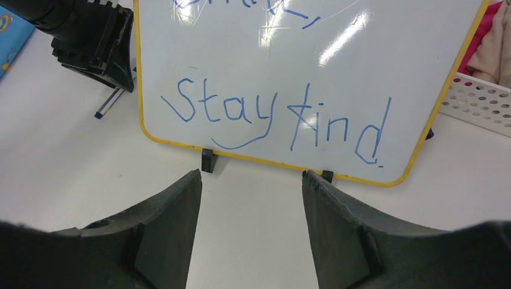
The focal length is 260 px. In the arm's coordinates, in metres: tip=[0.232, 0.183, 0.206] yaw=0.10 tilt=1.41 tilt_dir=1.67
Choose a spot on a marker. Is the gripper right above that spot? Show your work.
Marker: pixel (117, 93)
Where the gripper would land: (250, 238)
Error right in the picture ≈ -0.218 m
Error up in the picture ≈ 0.224 m
Picture right, in the arm's axes = (cos(yaw), sin(yaw)) = (cos(0.10), sin(0.10)) = (0.995, 0.100)
Picture up, in the arm's axes = (-sin(yaw), cos(yaw)) = (-0.100, 0.995)
Move = error right × picture right + error up × picture up = -0.218 × (0.995, 0.100) + 0.224 × (-0.100, 0.995) = (-0.239, 0.201) m
Target = tip + move = (0.232, 0.183) + (-0.239, 0.201) = (-0.007, 0.384) m
Distance to move = √((-0.239)² + 0.201²) = 0.312 m
Lined up (within 0.02 m)? 0.312 ≥ 0.02, so no
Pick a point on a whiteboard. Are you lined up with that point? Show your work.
Whiteboard: pixel (297, 84)
Where the gripper would land: (250, 238)
Error right in the picture ≈ 0.051 m
Error up in the picture ≈ 0.145 m
Picture right, in the arm's axes = (cos(yaw), sin(yaw)) = (cos(0.10), sin(0.10)) = (0.995, 0.100)
Picture up, in the arm's axes = (-sin(yaw), cos(yaw)) = (-0.100, 0.995)
Move = error right × picture right + error up × picture up = 0.051 × (0.995, 0.100) + 0.145 × (-0.100, 0.995) = (0.036, 0.149) m
Target = tip + move = (0.232, 0.183) + (0.036, 0.149) = (0.268, 0.332) m
Distance to move = √(0.036² + 0.149²) = 0.153 m
Lined up (within 0.02 m)? 0.153 ≥ 0.02, so no
